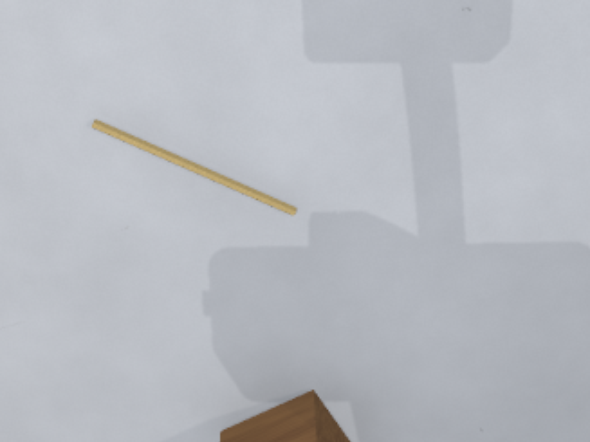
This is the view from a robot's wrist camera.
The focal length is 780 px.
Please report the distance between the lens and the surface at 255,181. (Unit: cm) Approx. 27.1 cm
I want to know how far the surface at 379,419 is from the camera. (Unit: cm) Approx. 32.2 cm
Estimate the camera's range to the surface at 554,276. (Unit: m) Approx. 0.291 m
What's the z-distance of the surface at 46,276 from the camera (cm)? Approx. 28.8 cm
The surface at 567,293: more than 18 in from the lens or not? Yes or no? No
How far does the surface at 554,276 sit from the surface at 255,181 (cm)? Approx. 11.6 cm
